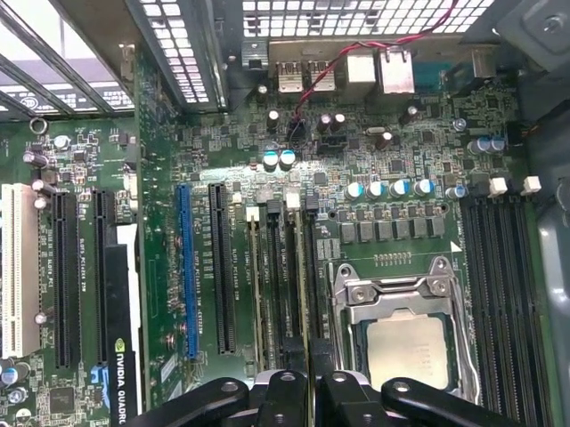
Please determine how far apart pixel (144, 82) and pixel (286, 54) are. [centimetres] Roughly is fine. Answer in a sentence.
It's about 8 centimetres.
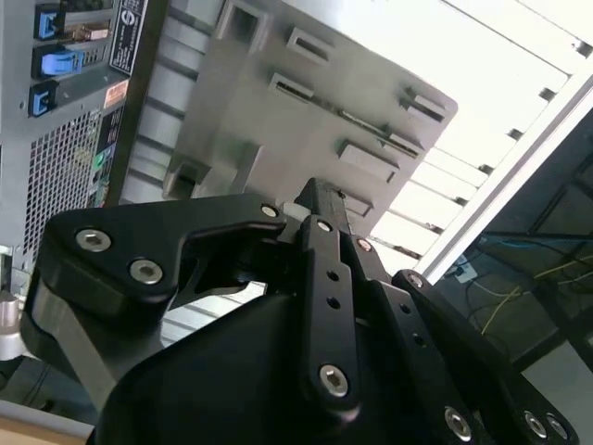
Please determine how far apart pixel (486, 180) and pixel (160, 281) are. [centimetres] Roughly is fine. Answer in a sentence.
It's about 37 centimetres.
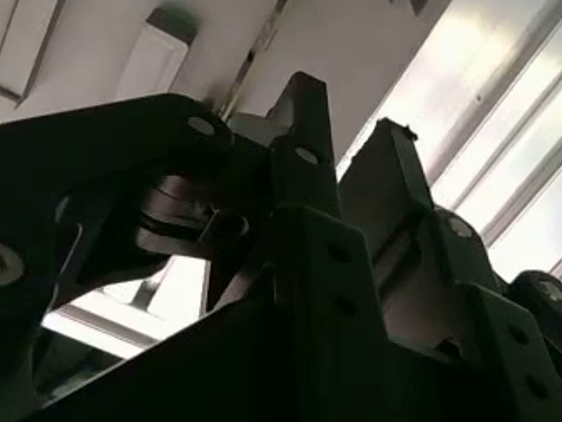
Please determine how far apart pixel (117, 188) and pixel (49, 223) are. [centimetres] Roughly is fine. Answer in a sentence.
It's about 2 centimetres.
